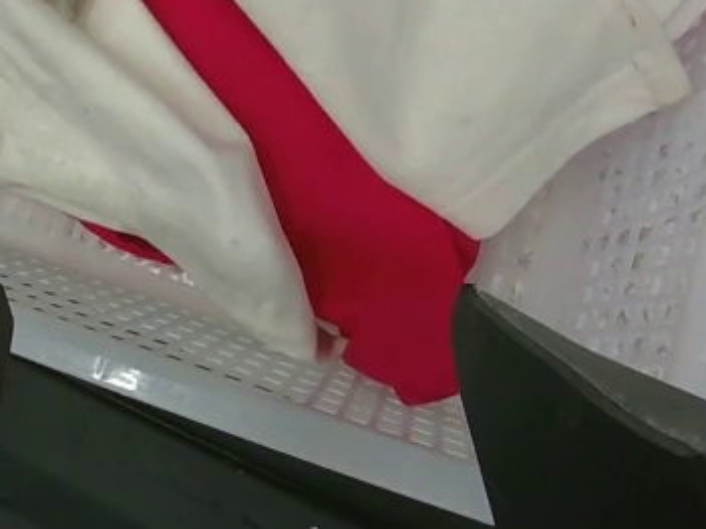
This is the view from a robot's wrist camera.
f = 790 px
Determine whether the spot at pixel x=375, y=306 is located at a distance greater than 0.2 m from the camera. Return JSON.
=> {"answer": true}
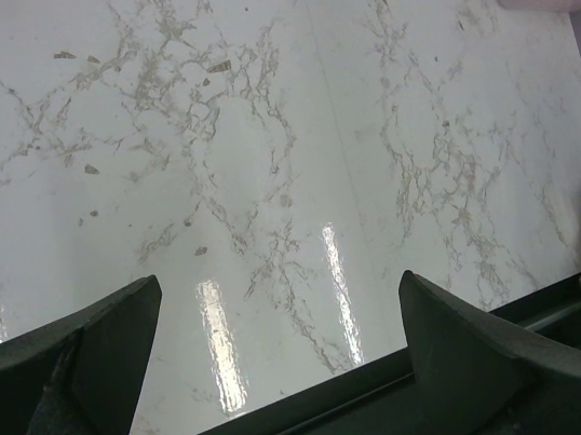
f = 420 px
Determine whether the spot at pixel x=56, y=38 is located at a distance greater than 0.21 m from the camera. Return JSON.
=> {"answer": true}
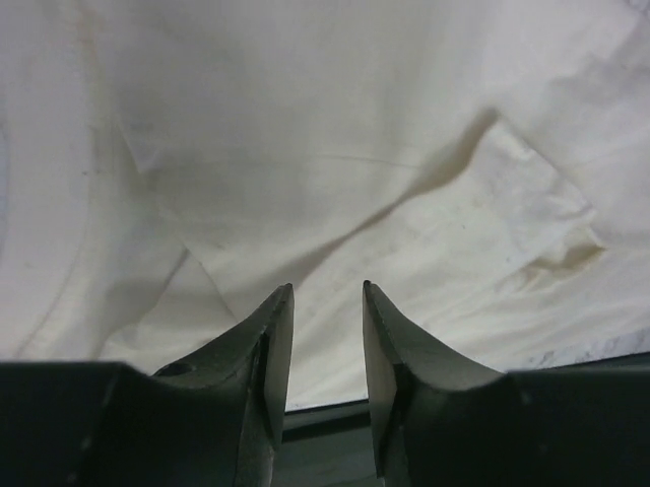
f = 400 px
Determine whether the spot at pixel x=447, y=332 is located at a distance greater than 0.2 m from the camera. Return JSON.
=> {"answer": true}
